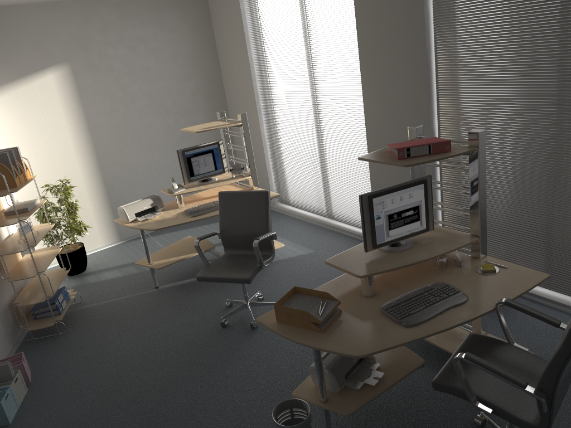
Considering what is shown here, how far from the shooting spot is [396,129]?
15.0ft

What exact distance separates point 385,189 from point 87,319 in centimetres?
326

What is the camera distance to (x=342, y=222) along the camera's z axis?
19.6 feet

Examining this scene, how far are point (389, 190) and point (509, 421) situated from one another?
1376 millimetres

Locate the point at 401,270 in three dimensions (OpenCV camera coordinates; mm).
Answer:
(751, 364, 3211)

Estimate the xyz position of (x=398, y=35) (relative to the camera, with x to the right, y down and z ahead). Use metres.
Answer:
(0.97, -1.53, 4.23)

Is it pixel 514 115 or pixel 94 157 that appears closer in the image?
pixel 514 115

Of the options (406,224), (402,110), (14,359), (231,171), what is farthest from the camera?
(231,171)

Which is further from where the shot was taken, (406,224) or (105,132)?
(105,132)

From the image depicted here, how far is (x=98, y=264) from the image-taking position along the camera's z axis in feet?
19.6

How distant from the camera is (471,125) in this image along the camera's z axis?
4007 mm

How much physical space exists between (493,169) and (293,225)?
2818 mm

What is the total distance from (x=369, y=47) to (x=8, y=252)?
3.65m

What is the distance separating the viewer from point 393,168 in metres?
4.77

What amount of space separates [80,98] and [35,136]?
2.23 ft

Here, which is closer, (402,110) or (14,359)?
(14,359)

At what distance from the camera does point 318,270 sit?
4983 millimetres

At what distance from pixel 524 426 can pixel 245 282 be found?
2.21 metres

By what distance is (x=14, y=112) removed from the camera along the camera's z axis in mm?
5588

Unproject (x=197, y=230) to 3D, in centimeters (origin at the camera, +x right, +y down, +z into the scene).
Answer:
(-117, 23, 658)

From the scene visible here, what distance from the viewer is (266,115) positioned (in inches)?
253

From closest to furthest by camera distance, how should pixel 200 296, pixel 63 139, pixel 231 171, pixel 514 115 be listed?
pixel 514 115
pixel 200 296
pixel 231 171
pixel 63 139

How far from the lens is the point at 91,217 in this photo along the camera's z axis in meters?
6.31
